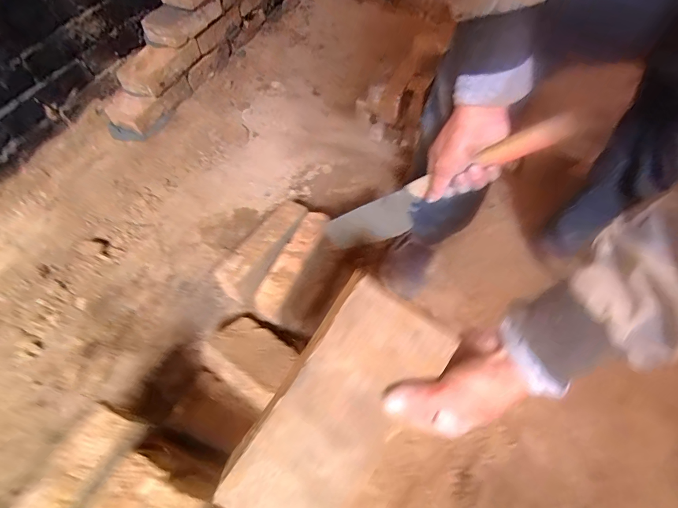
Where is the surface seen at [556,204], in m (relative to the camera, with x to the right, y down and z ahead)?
(0.580, -0.134, 0.945)

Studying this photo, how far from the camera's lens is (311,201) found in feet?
3.08

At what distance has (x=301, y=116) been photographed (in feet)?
3.95

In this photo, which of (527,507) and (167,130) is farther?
(167,130)

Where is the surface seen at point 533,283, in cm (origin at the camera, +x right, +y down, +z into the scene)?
(47.4, 7.2, 86.0)

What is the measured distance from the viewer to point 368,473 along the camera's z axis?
0.31 meters

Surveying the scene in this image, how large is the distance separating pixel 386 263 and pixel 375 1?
1.39m

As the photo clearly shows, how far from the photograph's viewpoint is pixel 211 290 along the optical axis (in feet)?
2.55

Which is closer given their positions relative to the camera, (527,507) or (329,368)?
(329,368)

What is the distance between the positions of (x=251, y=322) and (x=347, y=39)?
4.491ft

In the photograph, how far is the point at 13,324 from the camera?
760mm

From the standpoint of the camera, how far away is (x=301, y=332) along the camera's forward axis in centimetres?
75.0

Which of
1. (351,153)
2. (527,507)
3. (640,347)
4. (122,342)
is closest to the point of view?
(640,347)

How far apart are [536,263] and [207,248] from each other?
2.686 feet

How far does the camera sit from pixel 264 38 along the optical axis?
1.39m

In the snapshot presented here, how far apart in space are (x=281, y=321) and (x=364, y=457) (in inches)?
18.47

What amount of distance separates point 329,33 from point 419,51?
2.485 feet

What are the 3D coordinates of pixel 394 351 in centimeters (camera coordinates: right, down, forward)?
(4.8, 8.4, 30.3)

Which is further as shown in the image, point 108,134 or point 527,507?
point 108,134

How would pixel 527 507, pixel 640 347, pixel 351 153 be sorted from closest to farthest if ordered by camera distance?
pixel 640 347, pixel 527 507, pixel 351 153

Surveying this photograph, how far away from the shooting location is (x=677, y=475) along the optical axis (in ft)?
1.99

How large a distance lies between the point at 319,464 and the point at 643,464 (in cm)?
65.5

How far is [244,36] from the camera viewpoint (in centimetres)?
133.7
